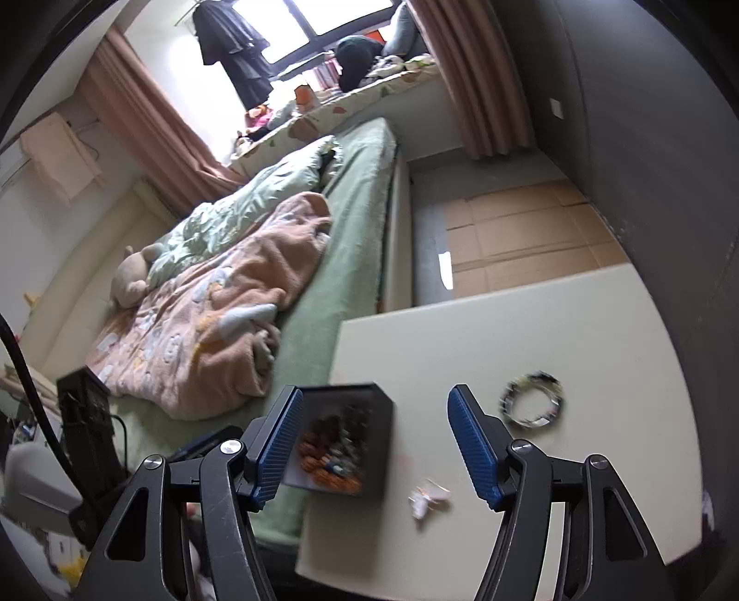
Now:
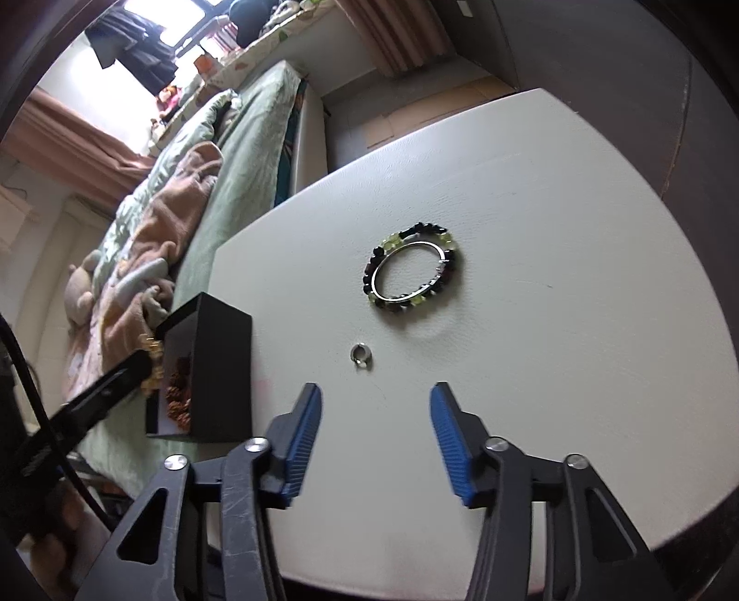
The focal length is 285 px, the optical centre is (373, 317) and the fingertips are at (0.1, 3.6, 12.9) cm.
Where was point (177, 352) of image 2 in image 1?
[312, 413]
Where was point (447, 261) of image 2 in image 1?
[557, 404]
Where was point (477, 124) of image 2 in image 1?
[584, 294]
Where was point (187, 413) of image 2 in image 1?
[325, 471]
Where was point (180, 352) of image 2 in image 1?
[316, 414]
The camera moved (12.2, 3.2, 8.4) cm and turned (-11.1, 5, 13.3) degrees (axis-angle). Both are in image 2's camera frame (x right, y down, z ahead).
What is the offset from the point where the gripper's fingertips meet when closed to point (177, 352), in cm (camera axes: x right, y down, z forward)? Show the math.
In image 1: (312, 413)
Lens distortion: too large to triangulate
Depth by eye ≈ 24.3 cm
Right of the camera ≈ -20.4 cm
Down from the camera ≈ 3.6 cm
From the fingertips = (right, down, depth) - fingertips = (-20.4, 3.6, 24.3) - (0.1, 3.6, 12.9) = (-20.5, 0.0, 11.4) cm
If I closed now, would that point be between the fingertips? no
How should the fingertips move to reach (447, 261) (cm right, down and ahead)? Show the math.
In image 1: (557, 404)
Lens distortion: too large to triangulate
Depth by eye ≈ 16.5 cm
Right of the camera ≈ 4.4 cm
Down from the camera ≈ -3.4 cm
From the fingertips = (right, down, depth) - fingertips = (4.4, -3.4, 16.5) - (0.1, 3.6, 12.9) = (4.3, -7.0, 3.6) cm
If I closed now, would that point be between the fingertips? no
